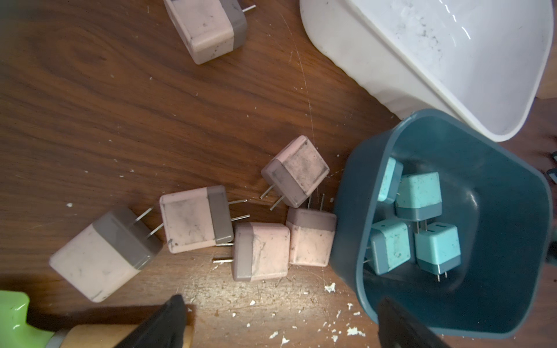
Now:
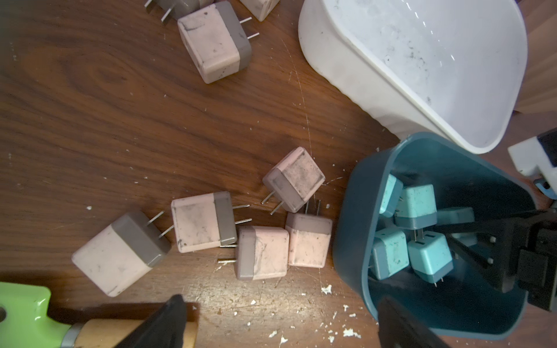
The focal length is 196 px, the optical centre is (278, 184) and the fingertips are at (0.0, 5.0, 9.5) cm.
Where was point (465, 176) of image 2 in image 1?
[475, 163]
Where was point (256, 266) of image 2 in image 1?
[254, 266]
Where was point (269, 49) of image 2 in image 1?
[267, 26]
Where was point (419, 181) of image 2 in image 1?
[423, 168]
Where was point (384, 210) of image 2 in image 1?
[385, 198]
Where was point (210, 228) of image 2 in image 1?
[203, 226]
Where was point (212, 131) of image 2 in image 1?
[205, 119]
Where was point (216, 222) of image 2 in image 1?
[210, 219]
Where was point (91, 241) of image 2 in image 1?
[70, 243]
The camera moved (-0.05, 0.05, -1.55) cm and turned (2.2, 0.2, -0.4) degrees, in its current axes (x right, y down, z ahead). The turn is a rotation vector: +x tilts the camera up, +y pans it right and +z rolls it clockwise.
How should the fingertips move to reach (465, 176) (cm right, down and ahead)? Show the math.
Match in image 1: (475, 163)
Lens distortion: small
Without the rotation = (475, 163) rotated by (-2.2, -0.2, 0.4) degrees = (473, 172)
Disparity in x = 473 - 465 = 8 px, too small to triangulate
Depth ≈ 21.4 cm
Right of the camera = (x - centre x) × depth / focal length = (465 - 278) × 21.4 / 196 = 20.4 cm
Down from the camera = (y - centre y) × depth / focal length = (176 - 184) × 21.4 / 196 = -0.9 cm
Offset = (right, down, depth) - fingertips = (20.4, -0.9, 21.4) - (0.0, 5.0, 9.5) = (20.4, -5.9, 11.9) cm
Is that point where the fingertips would close? no
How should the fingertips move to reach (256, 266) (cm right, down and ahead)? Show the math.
Match in image 1: (254, 266)
Lens distortion: small
Without the rotation = (254, 266) rotated by (-2.2, -0.2, 0.4) degrees = (252, 275)
Disparity in y = 275 - 266 = 9 px, too small to triangulate
Depth ≈ 16.7 cm
Right of the camera ≈ -1.9 cm
Down from the camera ≈ 6.6 cm
Offset = (right, down, depth) - fingertips = (-1.9, 6.6, 16.7) - (0.0, 5.0, 9.5) = (-1.9, 1.6, 7.2) cm
Is that point where the fingertips would close? no
